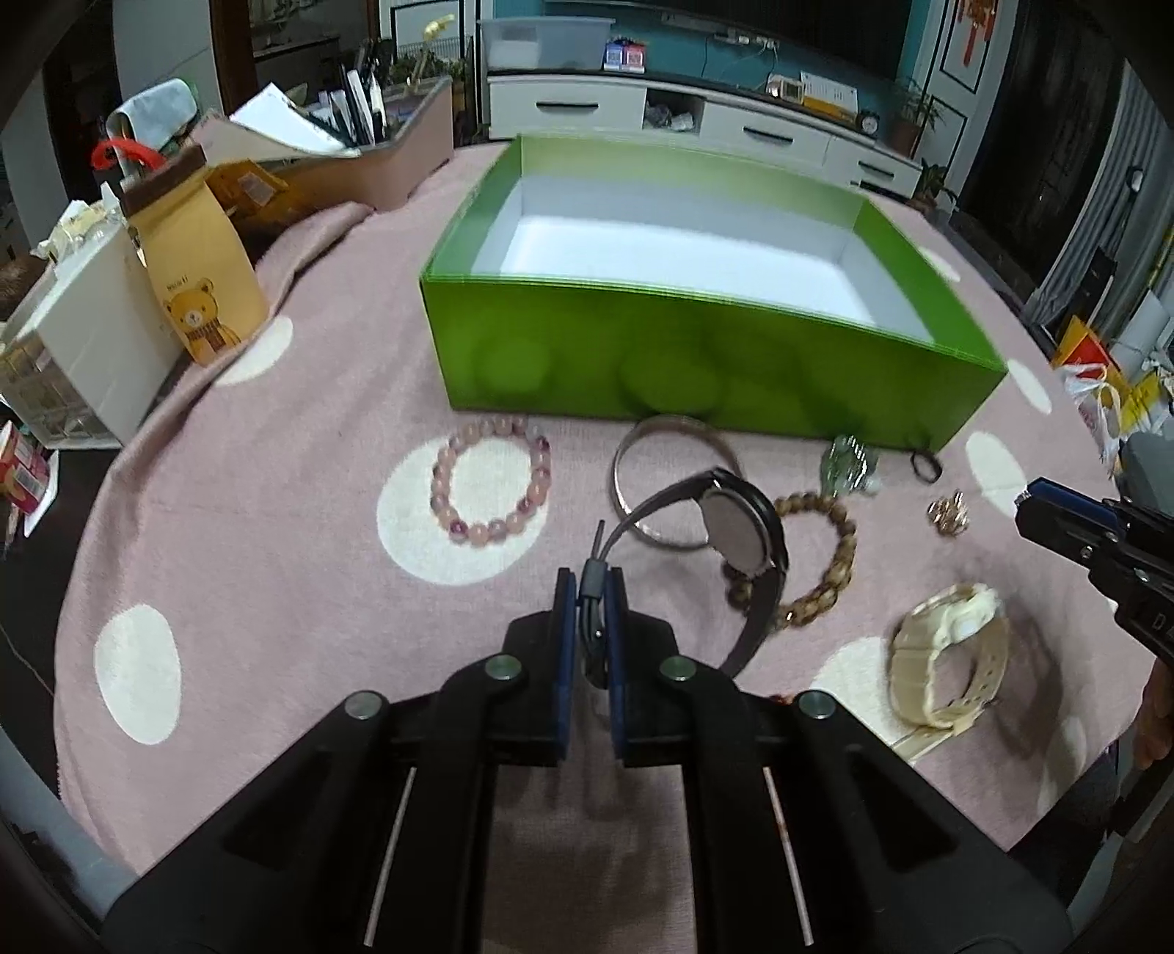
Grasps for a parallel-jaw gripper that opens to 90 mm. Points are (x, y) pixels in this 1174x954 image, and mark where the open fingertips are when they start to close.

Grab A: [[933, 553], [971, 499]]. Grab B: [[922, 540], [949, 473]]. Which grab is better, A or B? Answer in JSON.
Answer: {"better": "A", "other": "blocked"}

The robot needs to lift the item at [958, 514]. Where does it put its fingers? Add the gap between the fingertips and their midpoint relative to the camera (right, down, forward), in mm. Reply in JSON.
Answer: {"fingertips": [[933, 553], [961, 487]], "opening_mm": 60, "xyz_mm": [194, 28, 182]}

